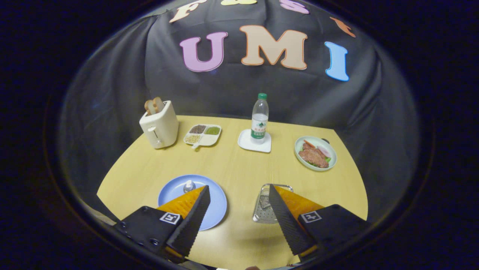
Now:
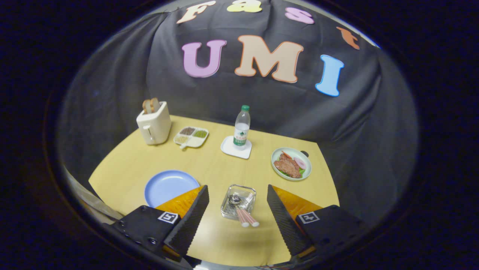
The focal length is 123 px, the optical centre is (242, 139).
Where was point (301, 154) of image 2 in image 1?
[323, 142]
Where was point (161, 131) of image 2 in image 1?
[168, 133]
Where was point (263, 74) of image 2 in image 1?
[272, 62]
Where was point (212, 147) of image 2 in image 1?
[228, 143]
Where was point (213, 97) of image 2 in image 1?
[221, 90]
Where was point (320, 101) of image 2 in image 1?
[332, 86]
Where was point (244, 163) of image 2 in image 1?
[267, 157]
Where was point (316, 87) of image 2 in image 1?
[327, 73]
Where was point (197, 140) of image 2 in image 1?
[210, 138]
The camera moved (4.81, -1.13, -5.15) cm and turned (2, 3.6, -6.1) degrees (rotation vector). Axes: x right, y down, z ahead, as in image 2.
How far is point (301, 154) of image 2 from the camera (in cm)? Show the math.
In image 1: (323, 142)
Lens distortion: too large to triangulate
Depth: about 54.4 cm
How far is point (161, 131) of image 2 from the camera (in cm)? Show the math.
In image 1: (168, 133)
Lens distortion: too large to triangulate
Depth: about 49.5 cm
